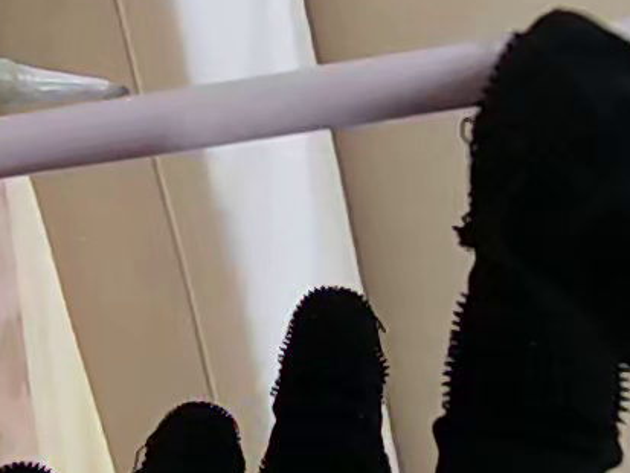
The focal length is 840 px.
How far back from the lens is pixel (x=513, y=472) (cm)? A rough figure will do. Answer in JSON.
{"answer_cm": 11}
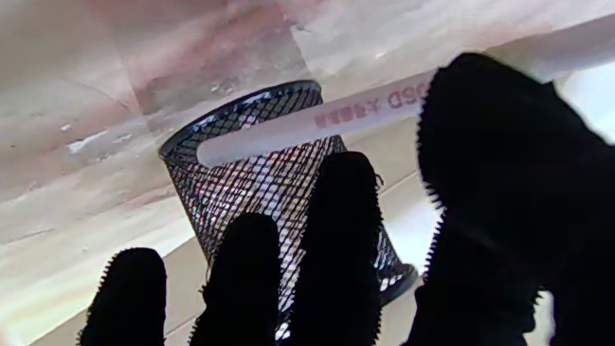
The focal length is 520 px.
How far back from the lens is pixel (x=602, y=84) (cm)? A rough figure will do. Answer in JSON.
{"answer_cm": 56}
